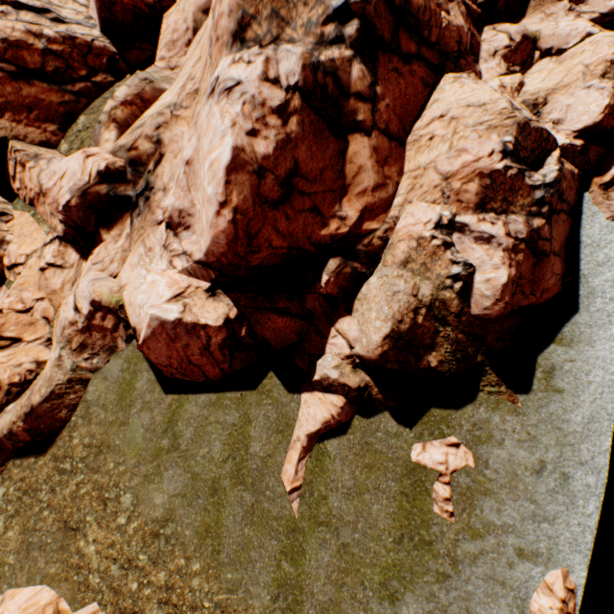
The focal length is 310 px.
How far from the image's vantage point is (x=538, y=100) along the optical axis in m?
10.9

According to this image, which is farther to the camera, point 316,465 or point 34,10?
point 34,10

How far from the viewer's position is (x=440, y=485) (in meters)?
9.04

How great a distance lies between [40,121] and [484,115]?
28843 mm

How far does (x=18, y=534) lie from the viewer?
13.4 meters

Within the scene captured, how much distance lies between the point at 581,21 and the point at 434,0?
5.56 meters

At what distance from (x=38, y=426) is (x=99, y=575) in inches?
269

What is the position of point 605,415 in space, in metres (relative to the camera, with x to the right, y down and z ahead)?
(8.36, 3.05, 8.59)

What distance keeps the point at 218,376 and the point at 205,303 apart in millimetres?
2959

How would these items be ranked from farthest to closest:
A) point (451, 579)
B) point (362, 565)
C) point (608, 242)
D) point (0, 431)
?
point (0, 431), point (608, 242), point (362, 565), point (451, 579)

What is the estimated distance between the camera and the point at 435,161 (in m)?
9.48

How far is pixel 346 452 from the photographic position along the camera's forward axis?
32.9ft

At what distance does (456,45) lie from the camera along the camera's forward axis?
442 inches

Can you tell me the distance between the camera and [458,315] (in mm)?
8906

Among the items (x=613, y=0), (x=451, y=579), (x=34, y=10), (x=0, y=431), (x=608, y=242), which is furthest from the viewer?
(x=34, y=10)

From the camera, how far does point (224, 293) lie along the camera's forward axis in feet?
39.1

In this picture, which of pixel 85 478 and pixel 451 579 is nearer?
pixel 451 579

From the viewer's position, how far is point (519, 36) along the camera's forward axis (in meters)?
11.6

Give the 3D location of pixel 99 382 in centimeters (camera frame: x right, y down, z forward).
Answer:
(-976, 354, 1442)

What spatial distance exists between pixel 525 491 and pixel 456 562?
2.75m

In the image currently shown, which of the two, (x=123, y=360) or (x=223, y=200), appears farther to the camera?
(x=123, y=360)

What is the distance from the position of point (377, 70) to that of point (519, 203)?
20.1 feet

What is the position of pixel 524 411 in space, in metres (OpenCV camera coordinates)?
(6.43, 3.08, 9.09)
